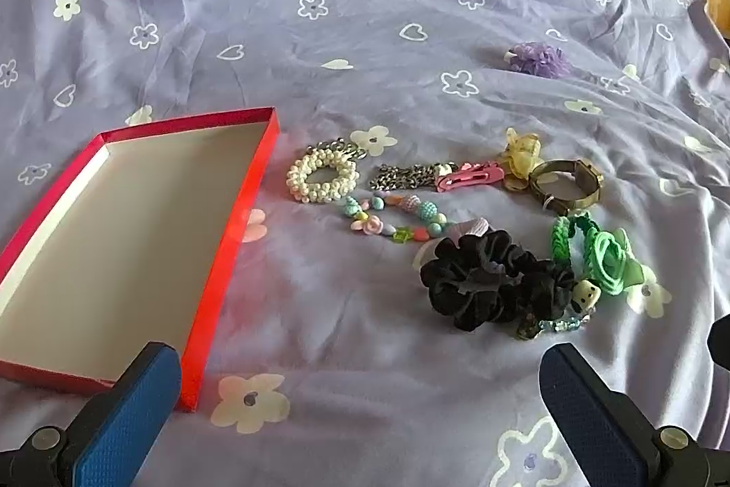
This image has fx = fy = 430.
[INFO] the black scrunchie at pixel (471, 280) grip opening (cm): 6.1
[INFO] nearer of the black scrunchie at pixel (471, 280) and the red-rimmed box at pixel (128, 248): black scrunchie
